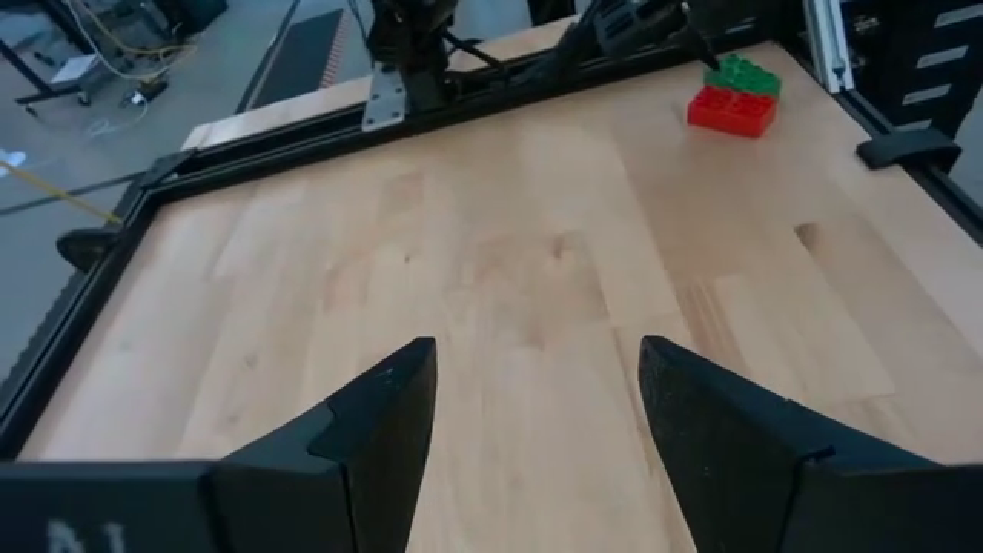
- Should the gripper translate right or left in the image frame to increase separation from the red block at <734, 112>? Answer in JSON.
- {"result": "left"}
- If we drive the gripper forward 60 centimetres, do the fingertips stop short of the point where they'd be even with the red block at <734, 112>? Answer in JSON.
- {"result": false}
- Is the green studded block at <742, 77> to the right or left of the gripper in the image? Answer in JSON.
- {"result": "right"}
